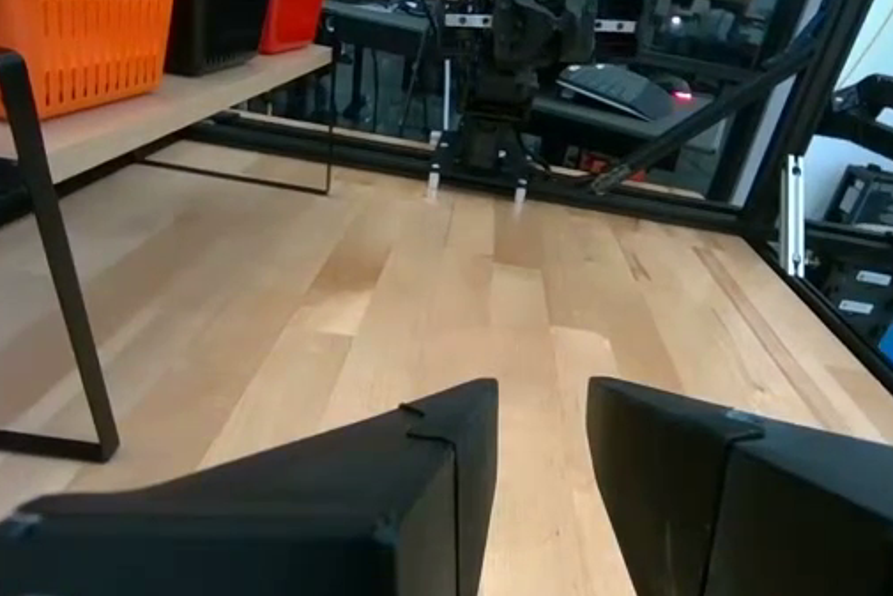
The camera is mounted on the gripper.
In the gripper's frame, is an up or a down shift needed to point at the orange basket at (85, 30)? Up.
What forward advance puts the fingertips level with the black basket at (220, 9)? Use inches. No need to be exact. 12 in.
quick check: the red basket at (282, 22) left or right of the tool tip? Left.
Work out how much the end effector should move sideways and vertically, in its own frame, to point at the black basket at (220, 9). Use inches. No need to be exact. Left 7 in, up 4 in.
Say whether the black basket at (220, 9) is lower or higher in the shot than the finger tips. Higher.
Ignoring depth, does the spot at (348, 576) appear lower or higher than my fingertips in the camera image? Lower.
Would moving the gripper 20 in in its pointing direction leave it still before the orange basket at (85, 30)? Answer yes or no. No.
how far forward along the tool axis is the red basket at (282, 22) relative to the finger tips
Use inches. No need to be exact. 16 in.
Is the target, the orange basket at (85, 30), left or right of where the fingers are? Left.
